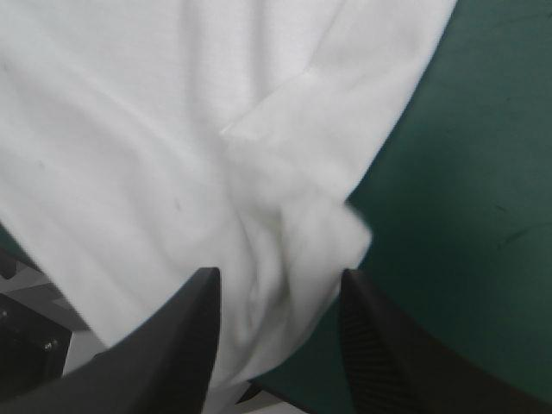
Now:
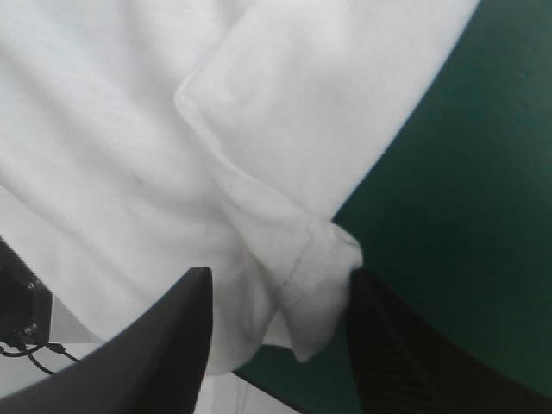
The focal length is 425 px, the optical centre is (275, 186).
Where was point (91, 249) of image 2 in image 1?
[137, 280]
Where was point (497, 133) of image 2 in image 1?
[434, 171]
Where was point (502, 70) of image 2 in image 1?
[433, 132]
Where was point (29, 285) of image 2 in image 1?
[45, 346]
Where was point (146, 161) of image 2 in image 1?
[192, 203]
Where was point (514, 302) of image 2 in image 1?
[462, 291]
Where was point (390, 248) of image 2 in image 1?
[372, 258]
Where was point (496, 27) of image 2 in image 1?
[426, 107]
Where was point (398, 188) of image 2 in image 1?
[375, 212]
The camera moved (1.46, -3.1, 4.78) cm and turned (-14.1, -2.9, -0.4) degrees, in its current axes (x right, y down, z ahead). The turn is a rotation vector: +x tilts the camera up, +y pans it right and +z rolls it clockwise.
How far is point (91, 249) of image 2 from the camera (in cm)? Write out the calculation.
In image 1: (137, 280)
Lens distortion: small
Without the rotation = (137, 280) rotated by (14.1, 2.9, 0.4) degrees = (163, 172)
Parallax in y = 172 − 249 = -77 px
Pixels from centre = 172 − 186 = -14 px
Depth = (focal length × move down − pixels from centre × move ahead) / parallax = (425 × (-3.1) − (-14) × 4.78) / (-77) = (-1317.5 − (-66.92)) / (-77) = -1250.58 / (-77) = 16.2 cm
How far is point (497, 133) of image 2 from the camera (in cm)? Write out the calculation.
In image 1: (434, 171)
Lens distortion: small
Without the rotation = (434, 171) rotated by (14.1, 2.9, 0.4) degrees = (467, 63)
Parallax in y = 63 − 133 = -70 px
Pixels from centre = 63 − 186 = -123 px
Depth = (focal length × move down − pixels from centre × move ahead) / parallax = (425 × (-3.1) − (-123) × 4.78) / (-70) = (-1317.5 − (-587.94)) / (-70) = -729.56 / (-70) = 10.4 cm
